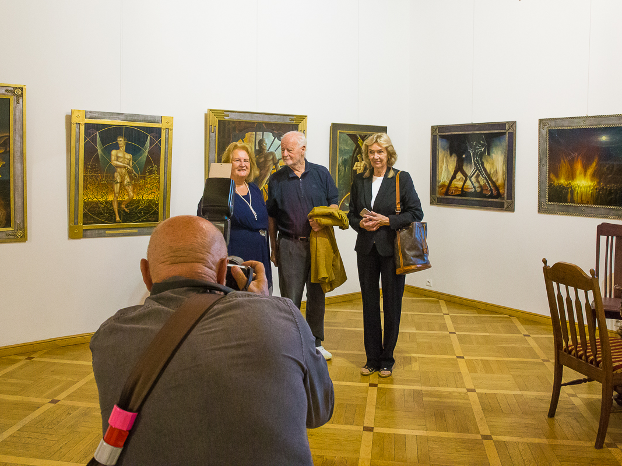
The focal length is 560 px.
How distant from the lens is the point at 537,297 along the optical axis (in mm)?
6603

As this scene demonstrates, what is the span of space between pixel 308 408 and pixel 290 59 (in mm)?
5723

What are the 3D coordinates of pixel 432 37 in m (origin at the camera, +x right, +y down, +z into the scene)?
(1.65, -2.66, 7.62)

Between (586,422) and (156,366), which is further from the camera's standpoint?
(586,422)

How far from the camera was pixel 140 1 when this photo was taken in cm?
567

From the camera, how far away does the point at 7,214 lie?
5.13m

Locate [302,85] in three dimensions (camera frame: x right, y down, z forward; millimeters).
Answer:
(-109, -1840, 6960)

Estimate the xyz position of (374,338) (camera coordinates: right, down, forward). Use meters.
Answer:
(0.55, 0.91, 4.84)

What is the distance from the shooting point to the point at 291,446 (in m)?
1.55

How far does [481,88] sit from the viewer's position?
23.1 ft

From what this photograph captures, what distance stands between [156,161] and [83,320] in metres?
1.79

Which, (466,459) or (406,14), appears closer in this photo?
(466,459)

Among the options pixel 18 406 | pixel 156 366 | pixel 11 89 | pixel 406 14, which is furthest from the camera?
pixel 406 14

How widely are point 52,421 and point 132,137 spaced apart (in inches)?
111

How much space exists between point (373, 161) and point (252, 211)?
3.63 ft

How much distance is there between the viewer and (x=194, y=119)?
6.09m

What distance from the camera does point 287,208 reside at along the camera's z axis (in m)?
4.90

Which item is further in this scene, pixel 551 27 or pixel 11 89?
pixel 551 27

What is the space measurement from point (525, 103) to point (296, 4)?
299 centimetres

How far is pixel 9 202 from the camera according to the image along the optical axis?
5.13 meters

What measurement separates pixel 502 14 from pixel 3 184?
5.83m

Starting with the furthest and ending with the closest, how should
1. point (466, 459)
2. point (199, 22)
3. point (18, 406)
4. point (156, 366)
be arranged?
point (199, 22), point (18, 406), point (466, 459), point (156, 366)

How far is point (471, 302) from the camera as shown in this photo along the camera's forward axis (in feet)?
24.1
